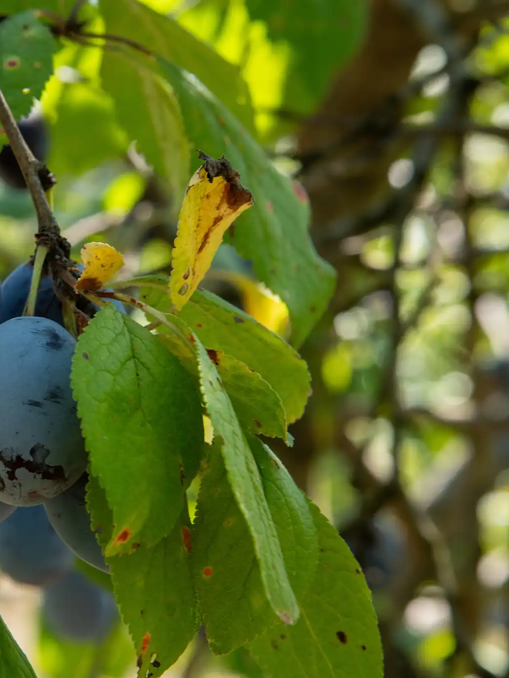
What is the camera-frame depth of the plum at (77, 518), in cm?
53.7
